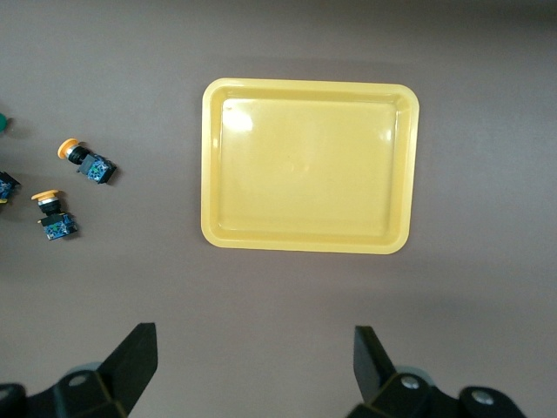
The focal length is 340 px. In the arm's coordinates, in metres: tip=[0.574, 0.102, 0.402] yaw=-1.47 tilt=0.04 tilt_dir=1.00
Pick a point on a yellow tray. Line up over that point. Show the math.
Yellow tray: pixel (308, 161)
Going straight down, the gripper lands at: (280, 224)
Offset right in the image ≈ 0.048 m
Offset up in the image ≈ 0.104 m
Image right, in the arm's axes = (cos(yaw), sin(yaw)) = (cos(-1.47), sin(-1.47)) = (0.101, -0.995)
Image up, in the arm's axes = (-sin(yaw), cos(yaw)) = (0.995, 0.101)
Move = offset right × image right + offset up × image up = 0.048 × (0.101, -0.995) + 0.104 × (0.995, 0.101) = (0.108, -0.037) m
New position = tip + move = (0.574, 0.102) + (0.108, -0.037) = (0.682, 0.065) m
Length of the move = √(0.108² + (-0.037)²) = 0.114 m
Already lined up (within 0.02 m)? 0.114 ≥ 0.02, so no
